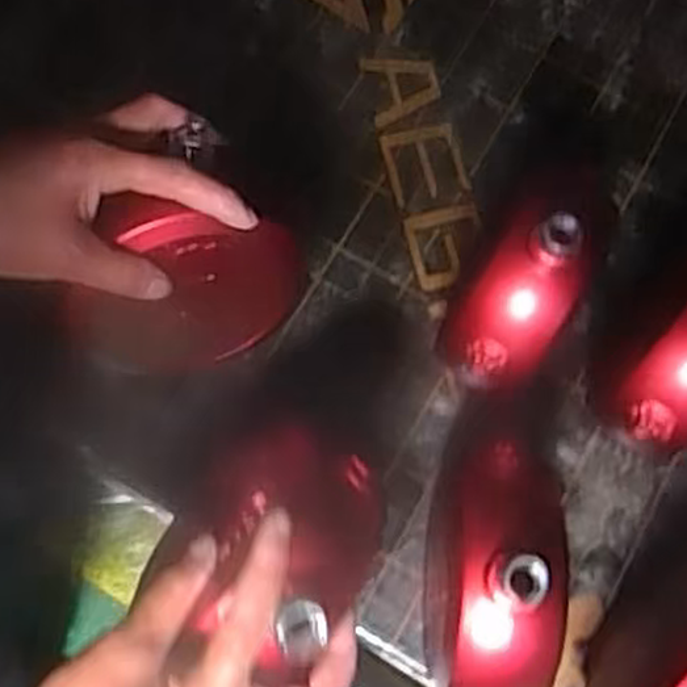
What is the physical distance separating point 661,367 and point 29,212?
339 mm

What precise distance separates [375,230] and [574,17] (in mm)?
229

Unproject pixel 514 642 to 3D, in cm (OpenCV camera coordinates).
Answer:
(8.6, 14.8, 51.0)

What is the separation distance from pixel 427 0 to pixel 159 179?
1.111ft

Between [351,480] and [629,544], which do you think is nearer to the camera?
[351,480]

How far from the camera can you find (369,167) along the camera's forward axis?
67.2cm

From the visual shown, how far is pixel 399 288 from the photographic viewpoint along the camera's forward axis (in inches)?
25.82

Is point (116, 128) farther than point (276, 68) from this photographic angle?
No

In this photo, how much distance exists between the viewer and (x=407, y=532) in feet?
2.06

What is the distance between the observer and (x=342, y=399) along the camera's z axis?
0.65 metres

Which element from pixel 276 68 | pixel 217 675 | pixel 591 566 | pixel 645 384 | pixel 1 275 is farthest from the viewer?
pixel 276 68

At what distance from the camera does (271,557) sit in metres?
0.42

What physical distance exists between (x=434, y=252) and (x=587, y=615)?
246mm

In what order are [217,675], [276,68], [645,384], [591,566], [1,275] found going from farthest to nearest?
[276,68] > [591,566] > [645,384] > [1,275] > [217,675]

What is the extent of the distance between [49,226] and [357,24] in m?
0.34

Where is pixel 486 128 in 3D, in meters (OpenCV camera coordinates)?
(0.102, -0.154, 0.680)

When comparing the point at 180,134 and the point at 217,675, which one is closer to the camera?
the point at 217,675

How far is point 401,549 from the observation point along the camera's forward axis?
625 millimetres

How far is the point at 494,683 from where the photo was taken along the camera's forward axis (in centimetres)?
50.7

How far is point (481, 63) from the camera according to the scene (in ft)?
2.27

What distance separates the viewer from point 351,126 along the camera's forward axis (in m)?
0.68

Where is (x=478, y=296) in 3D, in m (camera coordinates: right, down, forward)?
(0.075, -0.027, 0.541)

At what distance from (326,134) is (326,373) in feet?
0.55
